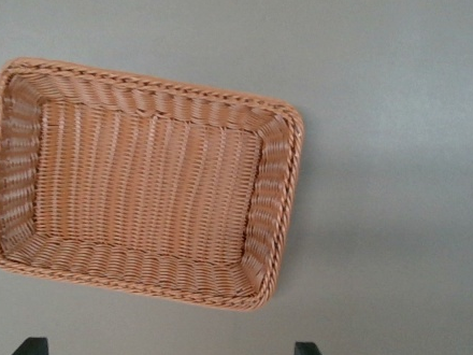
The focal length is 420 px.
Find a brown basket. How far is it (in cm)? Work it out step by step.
Pixel: (133, 183)
Opposite edges: (119, 288), (154, 79)
Size in the image = √((154 − 119)² + (288 − 79)²) = 212 px
Physical size ≈ 24.3 cm
Depth = focal length × physical size ÷ size in the image = 420 × 24.3 ÷ 212 = 48.1 cm
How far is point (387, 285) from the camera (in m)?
0.549
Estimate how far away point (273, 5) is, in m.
0.496
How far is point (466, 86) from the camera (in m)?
0.508
